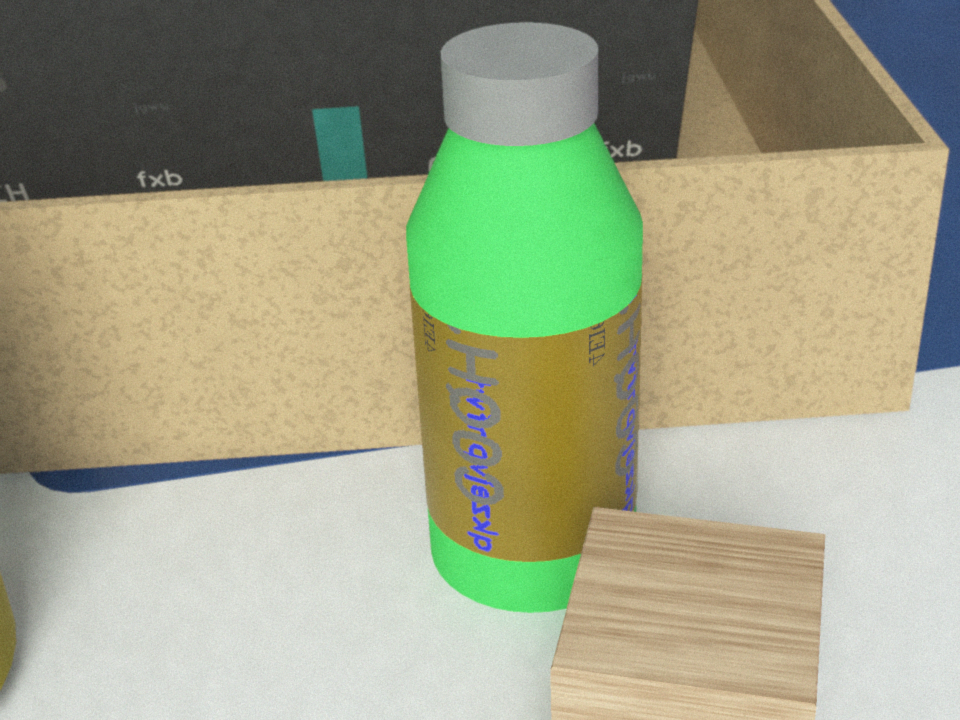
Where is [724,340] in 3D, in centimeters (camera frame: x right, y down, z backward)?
(6.2, -0.5, -35.8)

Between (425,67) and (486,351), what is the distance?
0.156m

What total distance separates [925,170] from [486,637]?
0.492ft

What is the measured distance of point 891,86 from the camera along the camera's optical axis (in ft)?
1.198

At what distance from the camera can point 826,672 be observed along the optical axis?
0.298 meters

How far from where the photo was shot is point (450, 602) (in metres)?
0.321

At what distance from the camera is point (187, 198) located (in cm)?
32.8

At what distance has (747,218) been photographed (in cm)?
33.9

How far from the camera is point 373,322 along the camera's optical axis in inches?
13.74

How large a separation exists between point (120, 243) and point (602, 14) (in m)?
0.153

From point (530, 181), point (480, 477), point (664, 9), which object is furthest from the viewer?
point (664, 9)

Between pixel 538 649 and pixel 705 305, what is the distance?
0.323 feet

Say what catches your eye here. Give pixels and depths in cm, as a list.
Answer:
- block [690, 622]: 24.9 cm

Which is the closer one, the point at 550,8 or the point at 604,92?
the point at 550,8

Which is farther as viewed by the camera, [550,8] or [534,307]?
[550,8]

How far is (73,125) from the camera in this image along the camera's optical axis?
0.420 metres

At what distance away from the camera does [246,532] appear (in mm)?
344

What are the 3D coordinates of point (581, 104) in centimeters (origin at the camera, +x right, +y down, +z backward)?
(1.9, -4.8, -26.6)
